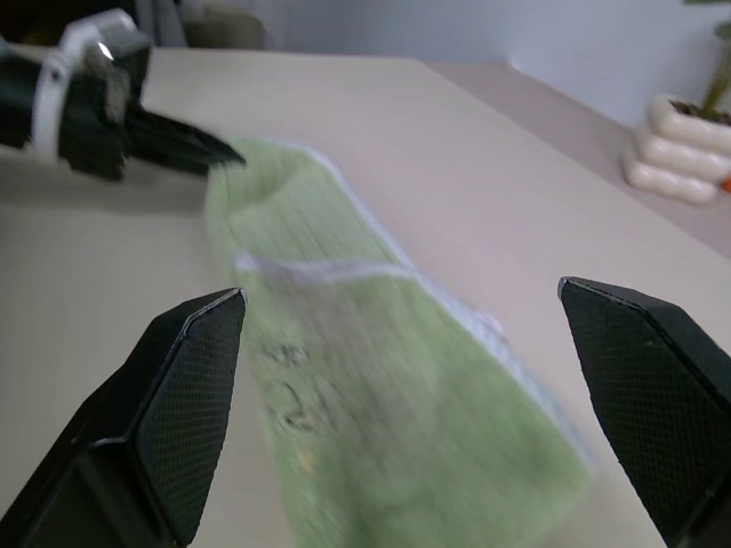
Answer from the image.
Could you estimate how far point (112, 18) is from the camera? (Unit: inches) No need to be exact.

10 in from the camera.

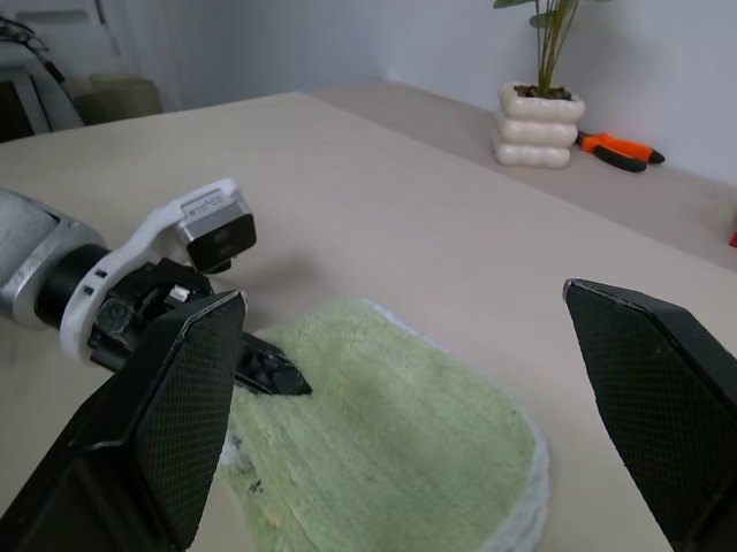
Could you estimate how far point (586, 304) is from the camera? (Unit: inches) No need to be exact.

4 in from the camera.

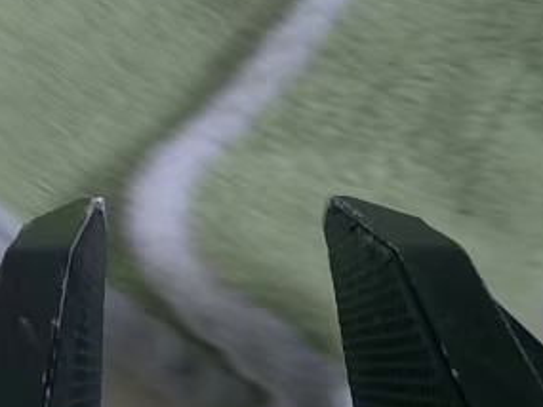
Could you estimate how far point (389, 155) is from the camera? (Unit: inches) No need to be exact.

6 in from the camera.

